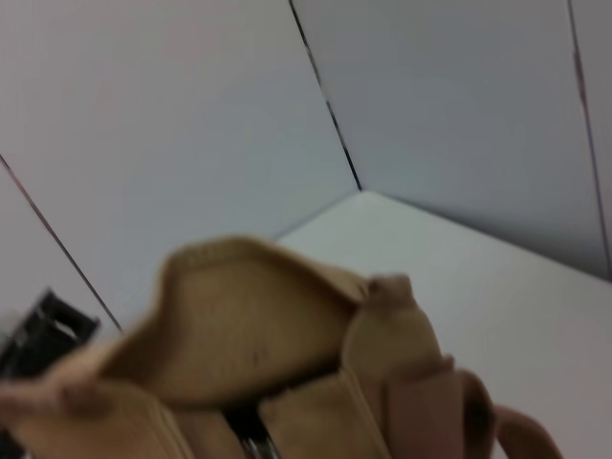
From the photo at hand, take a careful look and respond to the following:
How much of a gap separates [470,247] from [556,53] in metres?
0.23

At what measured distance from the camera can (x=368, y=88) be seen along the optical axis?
2.362 feet

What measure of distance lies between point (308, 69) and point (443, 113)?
227 millimetres

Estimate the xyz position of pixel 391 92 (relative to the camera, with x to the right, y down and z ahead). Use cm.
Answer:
(9.4, -16.4, 68.7)

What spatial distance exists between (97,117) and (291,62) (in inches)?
10.07

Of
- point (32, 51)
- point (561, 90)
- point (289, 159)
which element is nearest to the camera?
point (561, 90)

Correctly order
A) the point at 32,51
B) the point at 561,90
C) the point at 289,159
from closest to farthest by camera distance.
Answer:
1. the point at 561,90
2. the point at 32,51
3. the point at 289,159

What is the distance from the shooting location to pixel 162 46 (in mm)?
692

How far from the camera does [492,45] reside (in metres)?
0.53

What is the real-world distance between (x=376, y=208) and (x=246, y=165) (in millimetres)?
187

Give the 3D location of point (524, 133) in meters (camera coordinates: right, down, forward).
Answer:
(0.205, -0.094, 0.563)

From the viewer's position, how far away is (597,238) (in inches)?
22.25

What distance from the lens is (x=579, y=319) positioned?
19.66 inches

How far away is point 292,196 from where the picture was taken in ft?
2.72

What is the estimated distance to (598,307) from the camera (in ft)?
1.65

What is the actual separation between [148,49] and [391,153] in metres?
0.32

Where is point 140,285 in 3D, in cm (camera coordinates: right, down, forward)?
(-23.0, 7.3, 77.5)

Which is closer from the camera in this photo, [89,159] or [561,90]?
[561,90]

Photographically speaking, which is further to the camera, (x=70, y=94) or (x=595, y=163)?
(x=70, y=94)

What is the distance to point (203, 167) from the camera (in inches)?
29.92

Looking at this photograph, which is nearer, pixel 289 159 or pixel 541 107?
pixel 541 107

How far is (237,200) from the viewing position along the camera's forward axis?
2.610 ft

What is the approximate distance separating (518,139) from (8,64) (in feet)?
1.77
